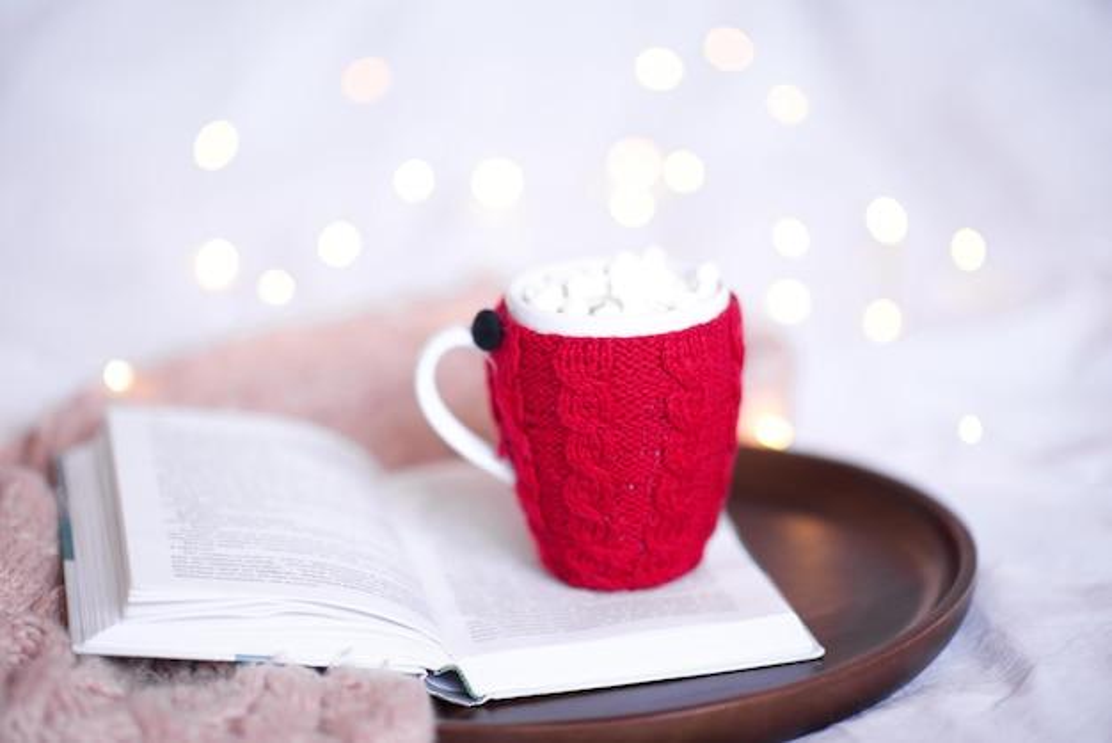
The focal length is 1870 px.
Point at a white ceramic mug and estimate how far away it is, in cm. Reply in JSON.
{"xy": [604, 425], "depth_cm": 64.4}
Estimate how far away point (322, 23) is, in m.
0.902
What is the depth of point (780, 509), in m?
0.759
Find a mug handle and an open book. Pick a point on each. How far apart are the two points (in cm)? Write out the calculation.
Mug handle: at (444, 415), depth ≈ 69.1 cm
Open book: at (368, 567), depth ≈ 64.9 cm
Difference across the image ≈ 5.7 cm
Depth difference = 69.1 − 64.9 = 4.2 cm
Total distance = √(difference across the image² + depth difference²) = √(5.7² + 4.2²) = 7.1 cm
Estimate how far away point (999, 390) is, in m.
0.900
